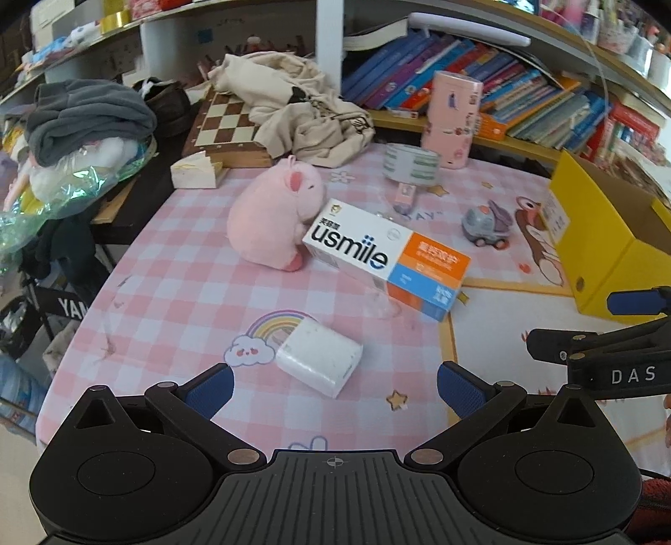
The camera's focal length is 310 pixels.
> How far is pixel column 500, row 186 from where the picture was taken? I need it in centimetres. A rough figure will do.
47 centimetres.
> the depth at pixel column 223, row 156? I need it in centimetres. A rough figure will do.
43 centimetres.
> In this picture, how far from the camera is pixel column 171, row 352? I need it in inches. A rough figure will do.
10 inches.
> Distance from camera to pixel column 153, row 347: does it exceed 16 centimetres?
Yes.
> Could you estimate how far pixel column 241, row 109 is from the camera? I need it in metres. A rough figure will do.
0.44 metres.
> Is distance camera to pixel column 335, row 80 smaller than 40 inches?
Yes.
